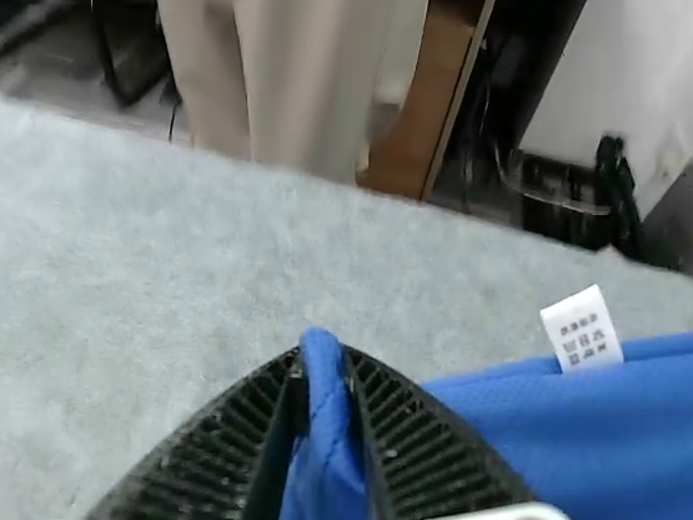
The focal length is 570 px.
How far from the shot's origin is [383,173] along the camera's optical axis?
3.137 ft

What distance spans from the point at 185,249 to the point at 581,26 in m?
0.909

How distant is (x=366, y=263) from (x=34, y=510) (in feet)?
0.746

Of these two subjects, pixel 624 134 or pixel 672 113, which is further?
pixel 624 134

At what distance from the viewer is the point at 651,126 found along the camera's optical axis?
3.458ft

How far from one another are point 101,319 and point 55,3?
1550mm

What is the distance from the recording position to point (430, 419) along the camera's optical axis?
0.337 ft

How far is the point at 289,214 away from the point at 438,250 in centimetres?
11.0

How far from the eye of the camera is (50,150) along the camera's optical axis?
17.38 inches

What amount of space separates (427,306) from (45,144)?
322 mm

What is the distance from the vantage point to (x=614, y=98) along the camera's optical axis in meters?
1.089

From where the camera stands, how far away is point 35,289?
0.346m

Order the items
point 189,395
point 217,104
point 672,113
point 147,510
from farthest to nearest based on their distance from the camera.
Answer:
point 672,113, point 217,104, point 189,395, point 147,510

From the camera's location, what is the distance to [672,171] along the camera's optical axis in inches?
38.69

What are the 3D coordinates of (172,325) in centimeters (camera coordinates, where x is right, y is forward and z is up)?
(-10.2, 33.5, -3.9)

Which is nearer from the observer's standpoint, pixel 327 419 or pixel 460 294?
pixel 327 419

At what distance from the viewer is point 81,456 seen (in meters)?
0.276

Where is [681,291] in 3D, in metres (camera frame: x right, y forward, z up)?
(0.225, 0.382, -0.021)

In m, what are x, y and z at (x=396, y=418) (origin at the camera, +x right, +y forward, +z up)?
(0.009, 0.103, -0.029)

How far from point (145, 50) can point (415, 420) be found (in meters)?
1.589

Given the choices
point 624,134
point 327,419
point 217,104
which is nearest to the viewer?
point 327,419

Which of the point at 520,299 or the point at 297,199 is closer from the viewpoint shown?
the point at 520,299

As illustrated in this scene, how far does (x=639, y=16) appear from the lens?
38.78 inches
